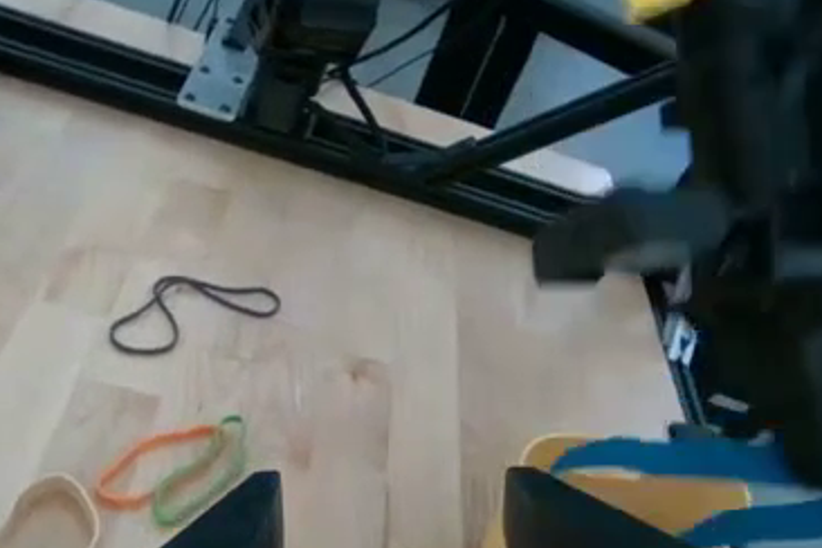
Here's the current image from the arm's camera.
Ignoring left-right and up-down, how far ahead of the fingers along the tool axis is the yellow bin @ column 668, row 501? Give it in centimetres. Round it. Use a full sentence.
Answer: The forward offset of the yellow bin from the gripper's fingertips along the approach axis is 26 centimeters.
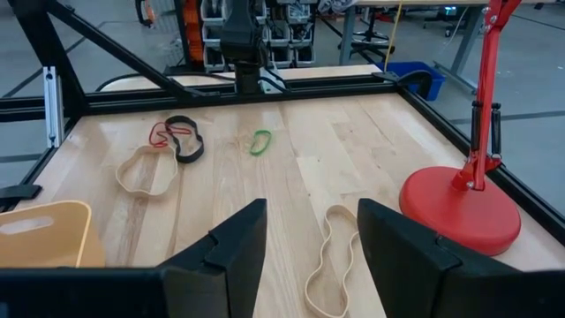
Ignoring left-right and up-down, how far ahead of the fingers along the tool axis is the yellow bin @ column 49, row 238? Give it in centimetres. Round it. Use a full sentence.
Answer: The forward offset of the yellow bin from the gripper's fingertips along the approach axis is 17 centimeters.
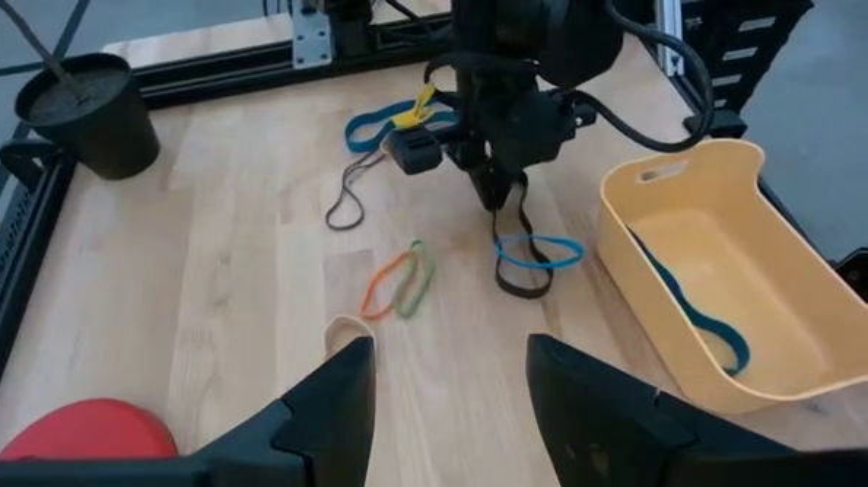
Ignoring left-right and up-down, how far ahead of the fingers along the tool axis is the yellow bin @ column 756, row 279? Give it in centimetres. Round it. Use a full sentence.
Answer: The forward offset of the yellow bin from the gripper's fingertips along the approach axis is 27 centimeters.
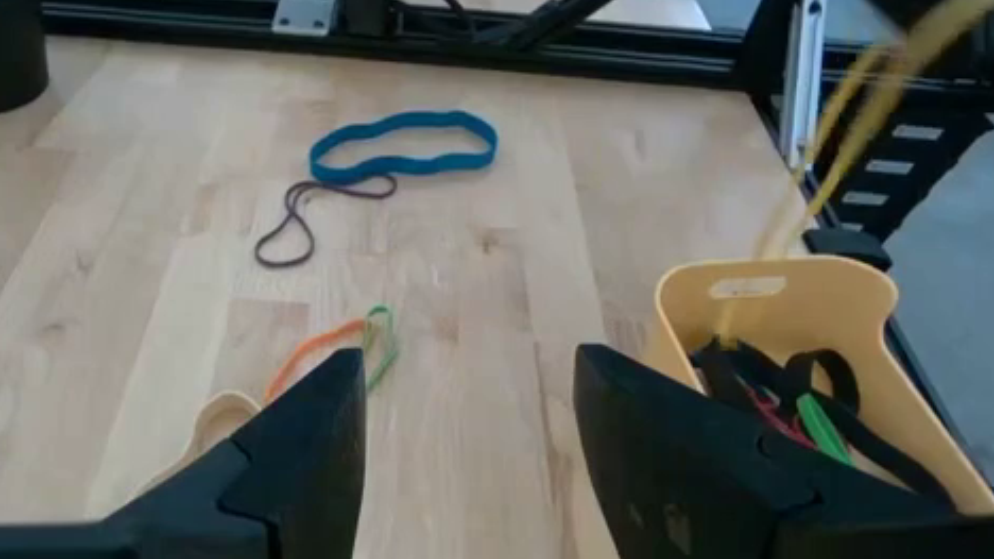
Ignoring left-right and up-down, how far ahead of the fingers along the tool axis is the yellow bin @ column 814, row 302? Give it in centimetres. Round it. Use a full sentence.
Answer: The forward offset of the yellow bin from the gripper's fingertips along the approach axis is 26 centimeters.
